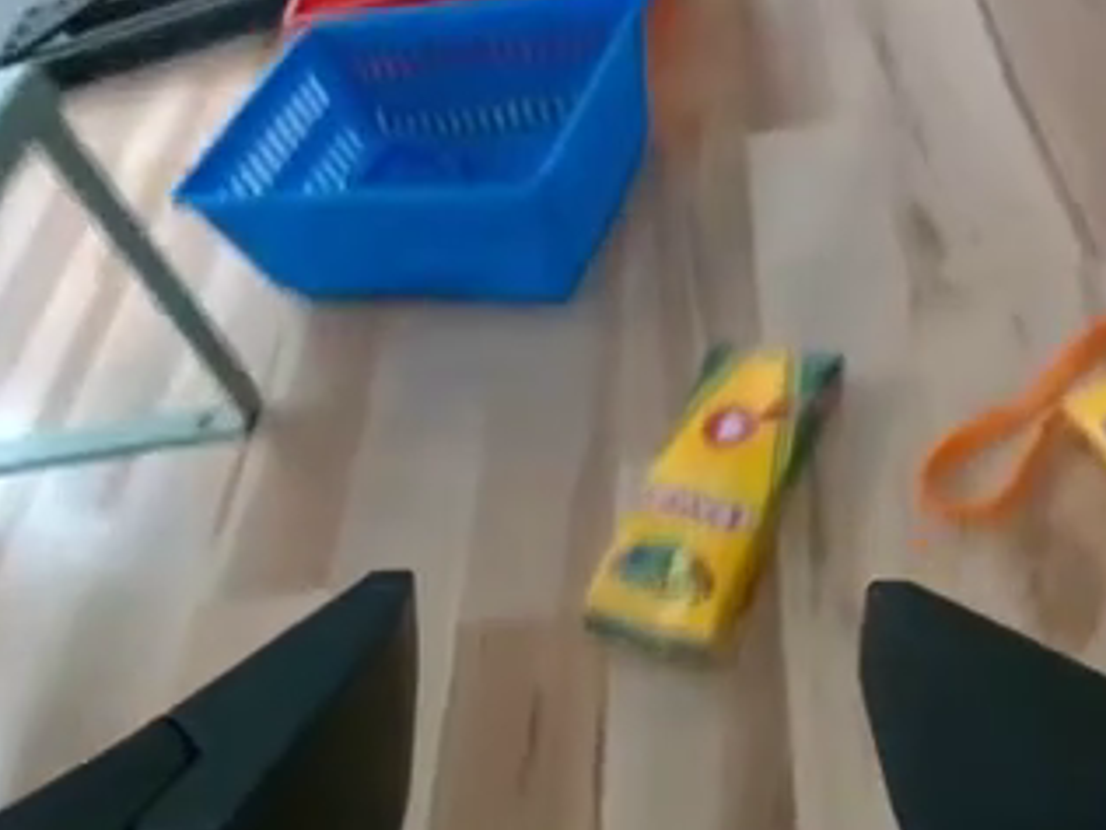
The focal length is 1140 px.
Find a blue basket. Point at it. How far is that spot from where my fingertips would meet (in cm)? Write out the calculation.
Where the fingertips would meet: at (648, 650), depth ≈ 11.0 cm
Blue basket: at (400, 138), depth ≈ 47.5 cm
Ahead = object depth − fingertip depth = 47.5 − 11.0 = 36.5 cm
Right of the fingertips ≈ -7.0 cm
Down from the fingertips ≈ -15.0 cm
Distance = √(ahead² + right² + down²) = √(36.5² + (-7.0)² + (-15.0)²) = 40.1 cm
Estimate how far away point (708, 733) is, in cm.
27.3
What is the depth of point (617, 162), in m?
0.395
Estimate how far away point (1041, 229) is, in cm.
34.0
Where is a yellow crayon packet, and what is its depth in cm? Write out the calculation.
Position in the image: (687, 551)
Opposite edges: (651, 462), (775, 521)
Size in the image = √((775 − 651)² + (521 − 462)²) = 137 px
True size ≈ 3.7 cm
Depth = focal length × true size / size in the image = 1140 × 3.7 / 137 = 30.8 cm
